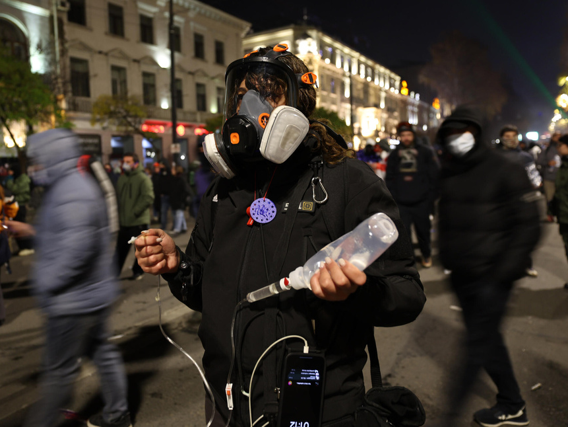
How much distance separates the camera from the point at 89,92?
24.2m

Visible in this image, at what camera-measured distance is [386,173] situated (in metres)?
6.73

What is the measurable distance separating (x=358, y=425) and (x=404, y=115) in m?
78.6

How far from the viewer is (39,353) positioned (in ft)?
14.1

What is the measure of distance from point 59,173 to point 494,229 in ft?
8.77

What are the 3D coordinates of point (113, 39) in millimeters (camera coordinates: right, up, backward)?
(-10023, 10239, -25448)

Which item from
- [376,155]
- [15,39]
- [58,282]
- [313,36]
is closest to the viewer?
[58,282]

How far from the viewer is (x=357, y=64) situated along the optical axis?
5596cm

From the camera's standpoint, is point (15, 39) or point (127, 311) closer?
point (127, 311)

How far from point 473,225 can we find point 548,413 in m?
1.64

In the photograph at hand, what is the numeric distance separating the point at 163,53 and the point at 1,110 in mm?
14619

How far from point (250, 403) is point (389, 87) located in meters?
72.1

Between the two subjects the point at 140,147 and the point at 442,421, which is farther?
the point at 140,147

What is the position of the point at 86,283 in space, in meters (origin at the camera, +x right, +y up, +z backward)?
(-1.24, -0.43, -2.70)

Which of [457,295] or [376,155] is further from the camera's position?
[376,155]

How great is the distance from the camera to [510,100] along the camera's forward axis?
69.2m

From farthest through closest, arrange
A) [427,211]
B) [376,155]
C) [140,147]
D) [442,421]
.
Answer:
[140,147], [376,155], [427,211], [442,421]

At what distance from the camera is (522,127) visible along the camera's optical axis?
5009cm

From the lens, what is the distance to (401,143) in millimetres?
6633

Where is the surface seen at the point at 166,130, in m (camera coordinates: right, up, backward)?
(-7.84, 5.53, -28.93)

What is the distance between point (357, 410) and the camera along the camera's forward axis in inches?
52.8

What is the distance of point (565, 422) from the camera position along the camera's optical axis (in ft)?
10.1

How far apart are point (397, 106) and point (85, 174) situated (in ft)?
242
